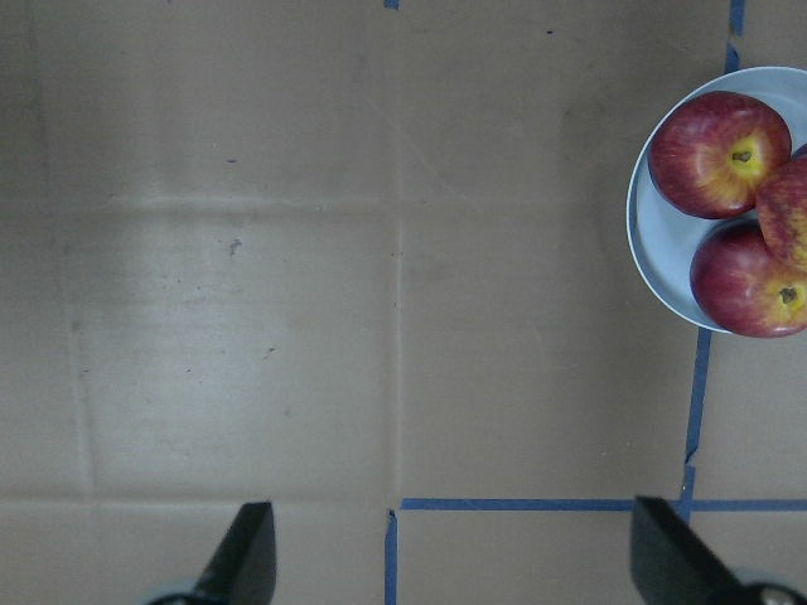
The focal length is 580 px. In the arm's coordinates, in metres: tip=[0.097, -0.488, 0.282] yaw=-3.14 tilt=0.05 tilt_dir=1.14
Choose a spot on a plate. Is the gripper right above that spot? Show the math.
Plate: pixel (656, 240)
Where the gripper would land: (431, 328)
Offset right in the picture ~ 0.162 m
Offset up in the picture ~ 0.065 m
Picture right, in the arm's axes = (cos(yaw), sin(yaw)) = (cos(-3.14), sin(-3.14)) = (-1.000, -0.002)
Picture up, in the arm's axes = (-sin(yaw), cos(yaw)) = (0.002, -1.000)
Move = offset right * picture right + offset up * picture up = 0.162 * (-1.000, -0.002) + 0.065 * (0.002, -1.000) = (-0.162, -0.065) m
Goal = tip + move = (0.097, -0.488) + (-0.162, -0.065) = (-0.065, -0.553) m
Distance to move = sqrt((-0.162)**2 + (-0.065)**2) = 0.175 m
Lined up (within 0.02 m)? 0.175 >= 0.02, so no
